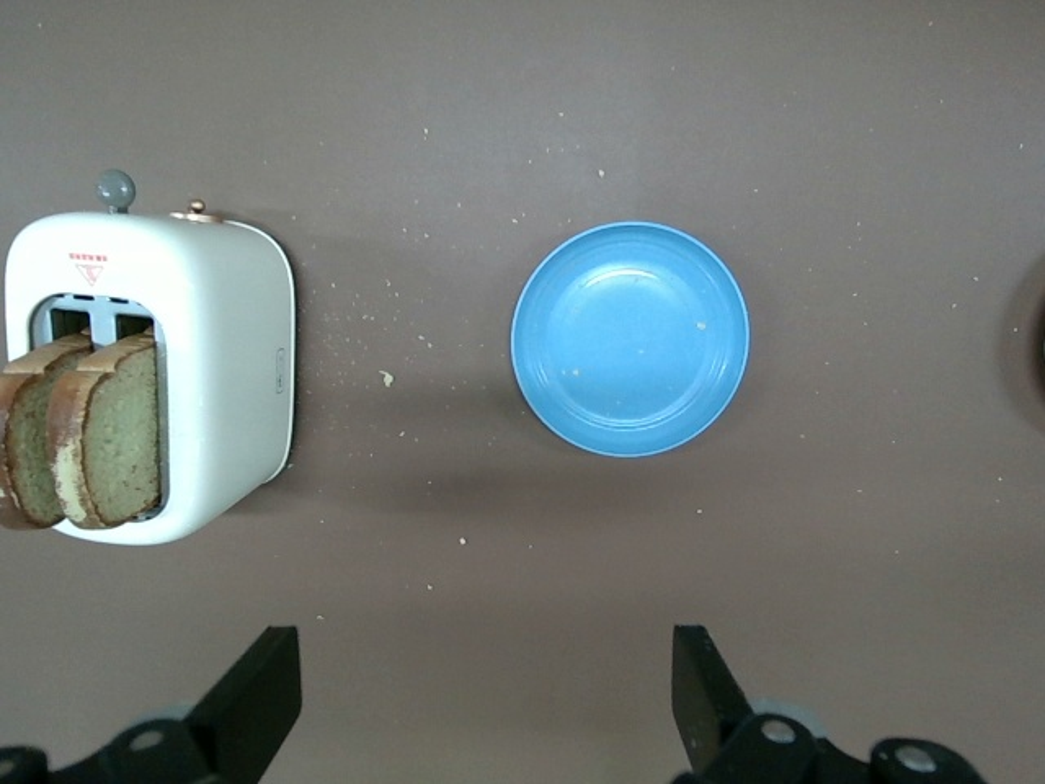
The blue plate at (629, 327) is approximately 198 mm in width.
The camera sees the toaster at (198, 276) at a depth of 398 mm.
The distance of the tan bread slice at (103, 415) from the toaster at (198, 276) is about 102 mm.
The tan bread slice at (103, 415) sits 356 mm from the camera.
